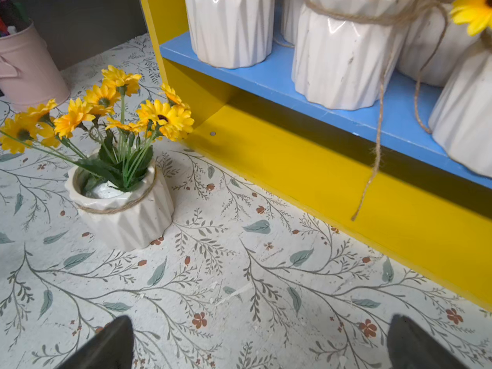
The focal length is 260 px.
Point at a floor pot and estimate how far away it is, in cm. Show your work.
Position in the image: (345, 53)
Edge pixels: (296, 38), (397, 55)
Apparent size = √((397 - 296)² + (55 - 38)²) = 102 px
Actual size ≈ 8.3 cm
Distance = focal length · actual size / apparent size = 260 · 8.3 / 102 = 21.2 cm
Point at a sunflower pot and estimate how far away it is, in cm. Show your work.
Position in the image: (231, 15)
Edge pixels: (187, 13), (273, 13)
Apparent size = 273 - 187 = 86 px
Actual size ≈ 8.5 cm
Distance = focal length · actual size / apparent size = 260 · 8.5 / 86 = 25.7 cm
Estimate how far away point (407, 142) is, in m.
0.21
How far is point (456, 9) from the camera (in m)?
0.14
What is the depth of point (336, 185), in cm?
36.2
